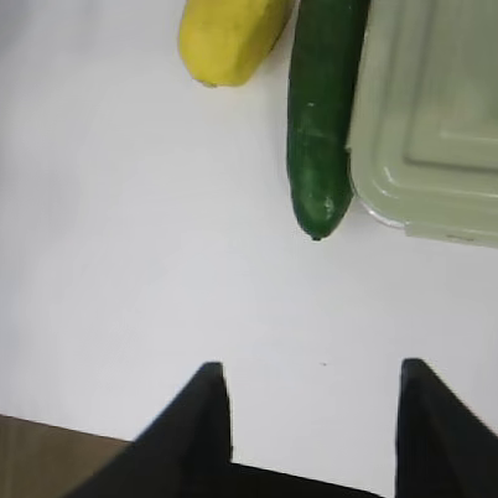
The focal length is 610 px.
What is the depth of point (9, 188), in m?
0.387
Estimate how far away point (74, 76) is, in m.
0.370
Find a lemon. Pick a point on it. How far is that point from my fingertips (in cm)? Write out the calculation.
Where the fingertips would meet: pixel (307, 402), depth ≈ 12.1 cm
Lemon: pixel (231, 37), depth ≈ 29.5 cm
Forward = object depth − fingertip depth = 29.5 − 12.1 = 17.4 cm
Right of the fingertips ≈ -3.9 cm
Down from the fingertips ≈ -14.0 cm
Total distance = √(forward² + right² + down²) = √(17.4² + (-3.9)² + (-14.0)²) = 22.7 cm
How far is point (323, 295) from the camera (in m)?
0.327
